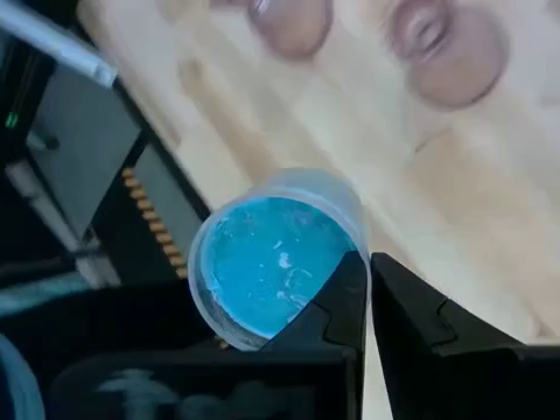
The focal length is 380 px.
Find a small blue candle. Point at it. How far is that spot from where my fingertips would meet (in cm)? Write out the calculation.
Where the fingertips would meet: at (375, 272), depth ≈ 10.9 cm
Small blue candle: at (277, 245), depth ≈ 12.5 cm
Forward = object depth - fingertip depth = 12.5 - 10.9 = 1.6 cm
Right of the fingertips ≈ -3.1 cm
Down from the fingertips ≈ -0.6 cm
Distance = √(forward² + right² + down²) = √(1.6² + (-3.1)² + (-0.6)²) = 3.5 cm
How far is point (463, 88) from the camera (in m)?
0.263
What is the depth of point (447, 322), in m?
0.067
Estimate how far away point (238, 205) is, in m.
0.120
